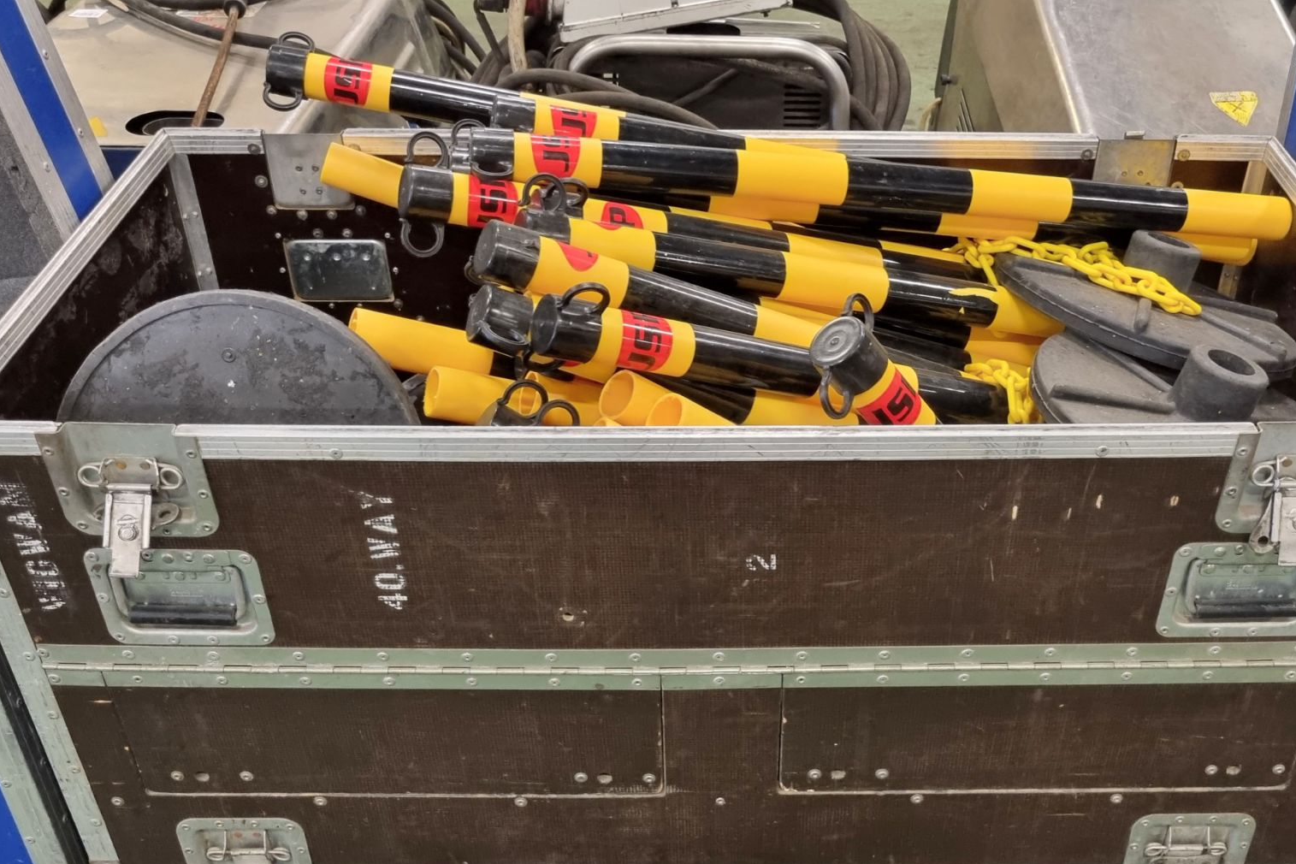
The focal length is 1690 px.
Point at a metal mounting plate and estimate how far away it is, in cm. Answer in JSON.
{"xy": [187, 594], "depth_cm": 144.0}
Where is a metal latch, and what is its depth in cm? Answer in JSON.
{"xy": [128, 485], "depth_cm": 136.3}
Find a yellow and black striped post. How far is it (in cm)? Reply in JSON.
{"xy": [872, 189], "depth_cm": 170.0}
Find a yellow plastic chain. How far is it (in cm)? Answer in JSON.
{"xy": [1086, 265], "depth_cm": 168.9}
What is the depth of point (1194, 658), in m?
1.472
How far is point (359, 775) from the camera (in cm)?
154.7
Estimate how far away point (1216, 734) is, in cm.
151.9
